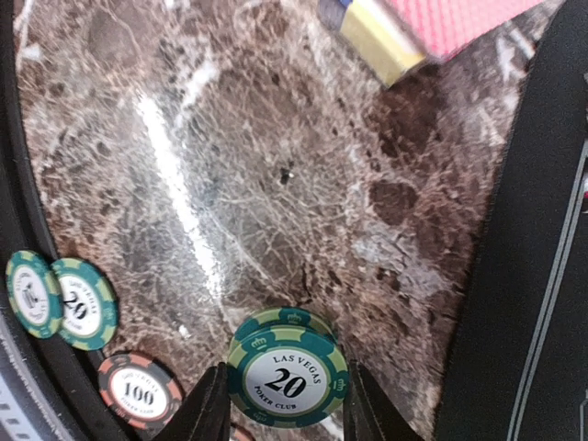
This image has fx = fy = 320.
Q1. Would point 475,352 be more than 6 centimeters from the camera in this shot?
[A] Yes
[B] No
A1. [A]

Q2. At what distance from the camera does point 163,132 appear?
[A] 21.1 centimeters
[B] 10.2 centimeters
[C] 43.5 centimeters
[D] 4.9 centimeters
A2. [B]

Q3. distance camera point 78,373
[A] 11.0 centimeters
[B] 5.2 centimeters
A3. [A]

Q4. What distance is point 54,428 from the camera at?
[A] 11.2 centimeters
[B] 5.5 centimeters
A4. [A]

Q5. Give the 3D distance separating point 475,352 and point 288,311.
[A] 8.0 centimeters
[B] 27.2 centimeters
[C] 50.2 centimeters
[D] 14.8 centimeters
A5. [A]

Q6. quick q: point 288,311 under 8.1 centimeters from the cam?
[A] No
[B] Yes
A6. [A]

